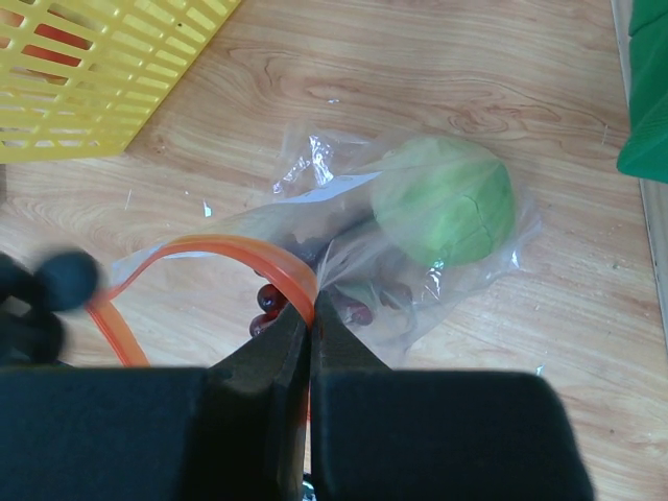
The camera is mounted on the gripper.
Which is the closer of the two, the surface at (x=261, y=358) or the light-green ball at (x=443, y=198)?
the surface at (x=261, y=358)
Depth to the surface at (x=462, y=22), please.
315 millimeters
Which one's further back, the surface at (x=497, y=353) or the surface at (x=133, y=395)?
the surface at (x=497, y=353)
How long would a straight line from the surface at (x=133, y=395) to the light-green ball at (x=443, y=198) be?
256 millimeters
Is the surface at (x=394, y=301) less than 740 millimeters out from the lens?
yes
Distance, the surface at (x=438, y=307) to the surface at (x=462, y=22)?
230 millimeters
